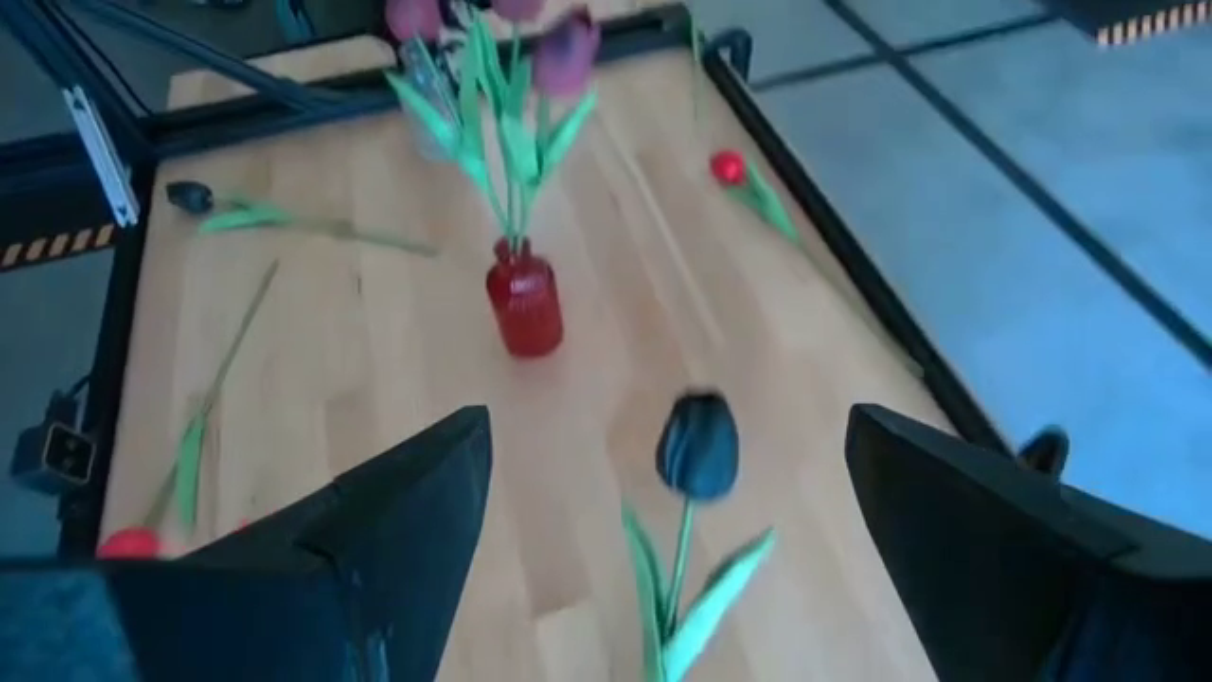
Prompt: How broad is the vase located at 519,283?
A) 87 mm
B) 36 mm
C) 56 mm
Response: C) 56 mm

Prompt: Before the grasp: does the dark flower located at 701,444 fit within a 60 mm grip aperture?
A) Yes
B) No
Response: A) Yes

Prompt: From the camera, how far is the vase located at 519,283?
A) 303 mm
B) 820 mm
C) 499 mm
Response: C) 499 mm

